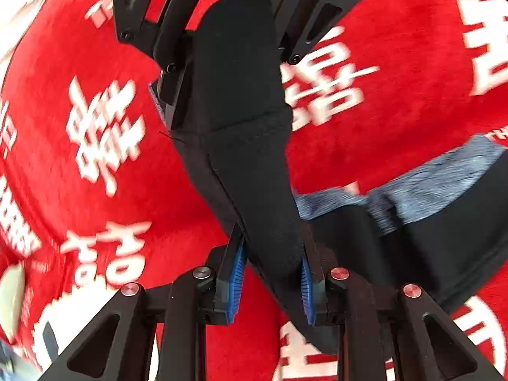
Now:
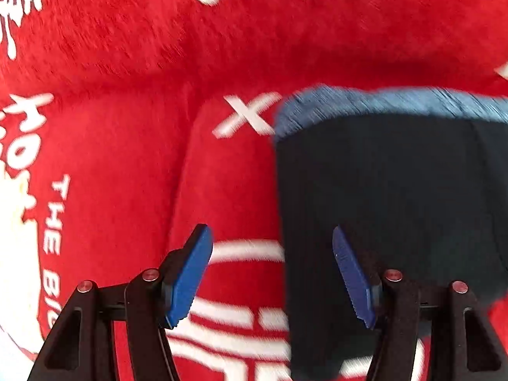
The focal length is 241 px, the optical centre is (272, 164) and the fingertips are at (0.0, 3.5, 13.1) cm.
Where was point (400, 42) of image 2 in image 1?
[392, 123]
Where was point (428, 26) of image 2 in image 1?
[405, 102]
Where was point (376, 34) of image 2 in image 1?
[376, 125]
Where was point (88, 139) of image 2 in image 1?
[191, 256]
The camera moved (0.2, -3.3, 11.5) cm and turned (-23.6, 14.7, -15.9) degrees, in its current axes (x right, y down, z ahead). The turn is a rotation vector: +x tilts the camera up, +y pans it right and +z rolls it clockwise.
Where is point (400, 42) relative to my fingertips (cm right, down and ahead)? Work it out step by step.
Match in image 1: (392, 123)
Lens distortion: too large to triangulate
Estimated depth ≈ 17.7 cm
Right of the camera ≈ 11.7 cm
Down from the camera ≈ -11.2 cm
Offset = (right, down, depth) - fingertips = (11.7, -11.2, 17.7) - (0.0, 3.5, 13.1) = (11.7, -14.7, 4.6) cm
If I closed now, would that point be between the fingertips? no
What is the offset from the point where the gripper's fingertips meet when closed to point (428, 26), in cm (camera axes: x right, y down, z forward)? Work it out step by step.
Match in image 1: (405, 102)
Lens distortion: too large to triangulate
Estimated depth ≈ 15.2 cm
Right of the camera ≈ 13.7 cm
Down from the camera ≈ -12.1 cm
Offset = (right, down, depth) - fingertips = (13.7, -12.1, 15.2) - (0.0, 3.5, 13.1) = (13.7, -15.6, 2.1) cm
If I closed now, would that point be between the fingertips? no
